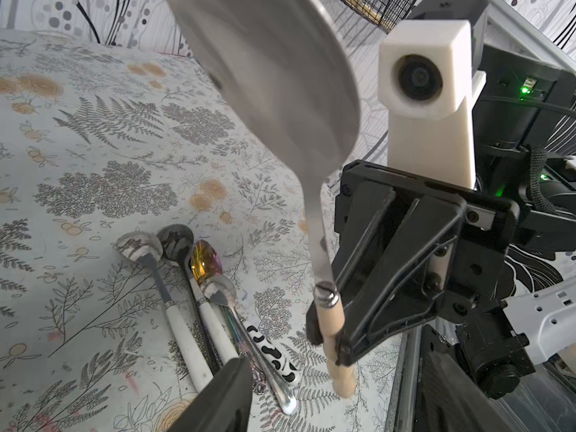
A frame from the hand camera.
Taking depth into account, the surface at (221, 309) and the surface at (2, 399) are 16 cm apart.
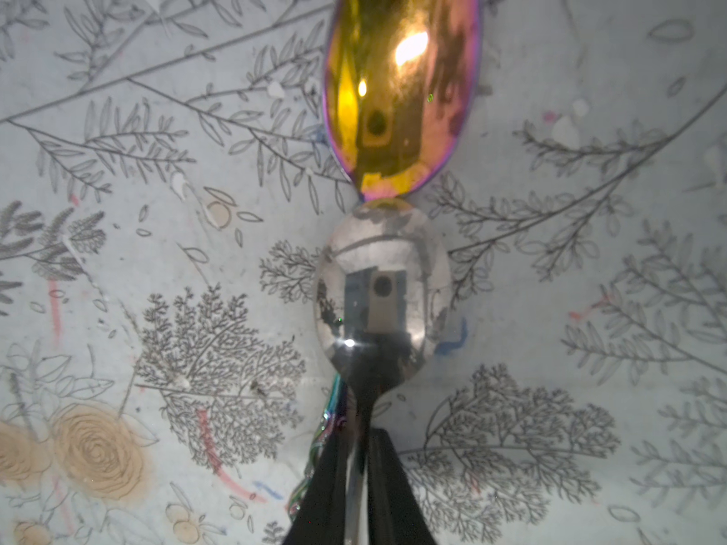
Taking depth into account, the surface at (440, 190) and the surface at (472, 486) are 9 cm apart.
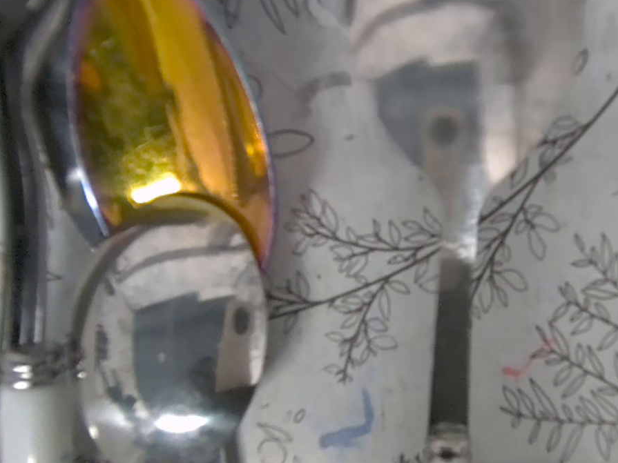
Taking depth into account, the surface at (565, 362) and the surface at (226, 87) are 7 cm apart.
